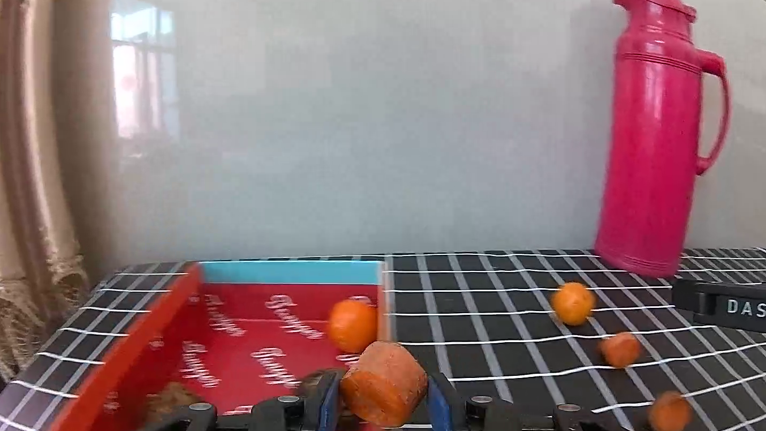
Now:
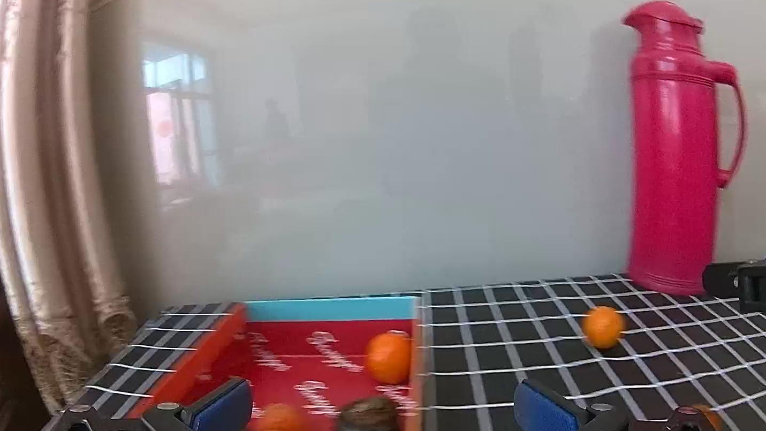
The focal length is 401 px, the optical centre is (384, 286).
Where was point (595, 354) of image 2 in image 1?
[563, 331]
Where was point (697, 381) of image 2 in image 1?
[666, 365]
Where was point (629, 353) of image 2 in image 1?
[597, 332]
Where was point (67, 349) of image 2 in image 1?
[19, 313]
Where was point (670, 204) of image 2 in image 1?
[645, 185]
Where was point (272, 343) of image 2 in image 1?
[228, 306]
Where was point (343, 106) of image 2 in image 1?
[314, 62]
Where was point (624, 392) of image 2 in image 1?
[594, 372]
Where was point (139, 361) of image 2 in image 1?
[92, 325]
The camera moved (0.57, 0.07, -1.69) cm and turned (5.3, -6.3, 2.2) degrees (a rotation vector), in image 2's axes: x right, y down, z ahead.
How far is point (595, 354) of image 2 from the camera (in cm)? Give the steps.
Match in image 1: (563, 331)
Lens distortion: too large to triangulate
Estimated depth ≈ 32.4 cm
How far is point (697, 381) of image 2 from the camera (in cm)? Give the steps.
Match in image 1: (666, 365)
Lens distortion: too large to triangulate
Estimated depth ≈ 25.6 cm
